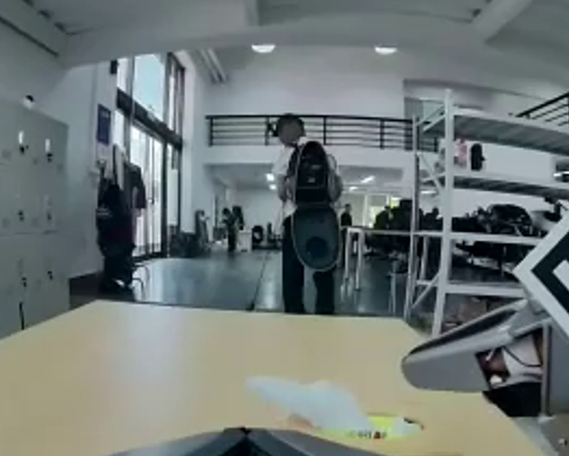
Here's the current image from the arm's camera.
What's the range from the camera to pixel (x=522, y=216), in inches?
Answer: 89.1 in
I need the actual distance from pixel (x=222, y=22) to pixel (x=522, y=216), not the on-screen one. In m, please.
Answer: 2.792 m
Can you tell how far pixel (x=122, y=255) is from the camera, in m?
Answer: 2.995 m
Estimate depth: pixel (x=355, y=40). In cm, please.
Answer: 264.3 cm
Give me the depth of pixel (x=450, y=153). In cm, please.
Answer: 209.6 cm
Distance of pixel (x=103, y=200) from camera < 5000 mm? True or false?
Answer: true
